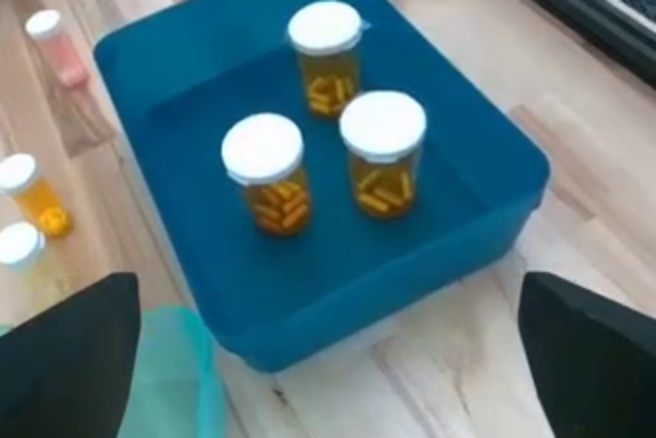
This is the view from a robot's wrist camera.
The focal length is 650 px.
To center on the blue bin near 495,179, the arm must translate right.
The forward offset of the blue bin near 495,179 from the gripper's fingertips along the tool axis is 251 mm.
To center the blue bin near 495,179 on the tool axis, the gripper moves 120 mm to the right and 69 mm down.
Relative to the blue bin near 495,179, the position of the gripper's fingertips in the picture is lower.
